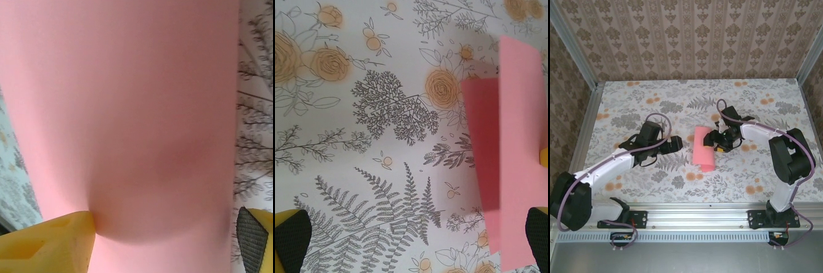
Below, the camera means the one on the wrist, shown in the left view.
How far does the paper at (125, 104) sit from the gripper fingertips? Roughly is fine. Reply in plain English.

Distance from the claw tips to the paper at (125, 104) is estimated at 0.05 meters.

